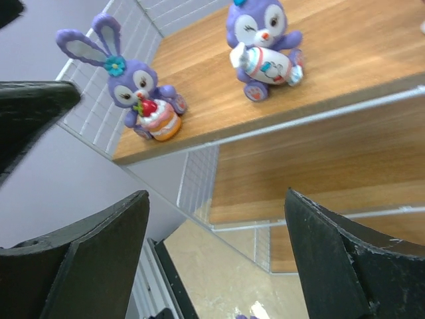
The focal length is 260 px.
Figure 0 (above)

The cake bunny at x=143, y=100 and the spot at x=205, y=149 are 201 mm apart.
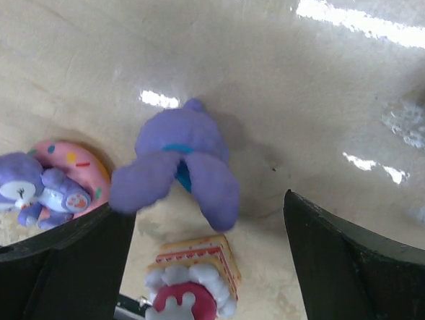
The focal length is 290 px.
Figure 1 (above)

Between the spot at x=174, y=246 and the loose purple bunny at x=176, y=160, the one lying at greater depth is the spot at x=174, y=246.
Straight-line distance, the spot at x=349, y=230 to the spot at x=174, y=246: 122 mm.
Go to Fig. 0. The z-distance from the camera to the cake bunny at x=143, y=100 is 185 mm.
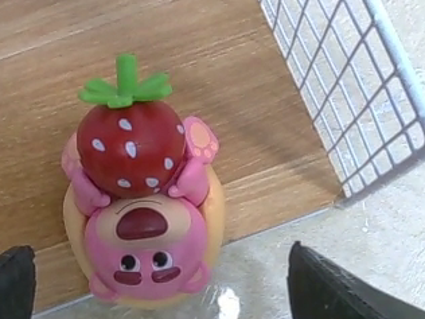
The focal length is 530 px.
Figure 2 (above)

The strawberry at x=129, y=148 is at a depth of 133 mm.
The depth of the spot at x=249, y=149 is 196 mm.
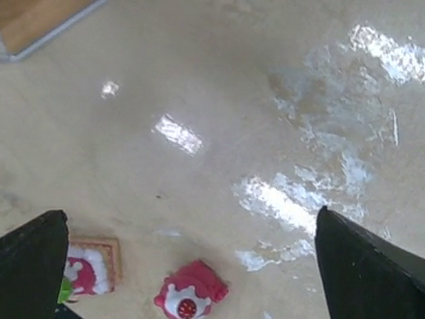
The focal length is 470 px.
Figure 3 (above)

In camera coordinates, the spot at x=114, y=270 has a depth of 383 mm.
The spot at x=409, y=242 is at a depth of 326 mm.
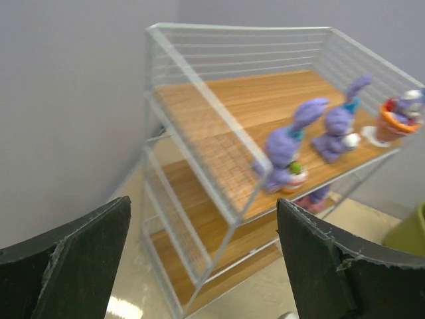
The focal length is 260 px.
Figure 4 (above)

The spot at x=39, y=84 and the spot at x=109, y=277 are 313 mm apart.
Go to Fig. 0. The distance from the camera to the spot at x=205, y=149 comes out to 381 mm.
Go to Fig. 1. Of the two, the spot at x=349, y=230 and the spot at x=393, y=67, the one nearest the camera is the spot at x=349, y=230.
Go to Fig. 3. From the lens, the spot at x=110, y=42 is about 361 mm away.
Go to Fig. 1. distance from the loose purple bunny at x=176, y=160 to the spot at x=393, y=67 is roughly 106 mm
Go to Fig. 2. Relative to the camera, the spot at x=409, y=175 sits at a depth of 211 mm.
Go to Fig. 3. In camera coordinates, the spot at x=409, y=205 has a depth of 322 mm.
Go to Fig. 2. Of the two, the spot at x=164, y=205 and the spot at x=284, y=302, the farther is the spot at x=284, y=302.
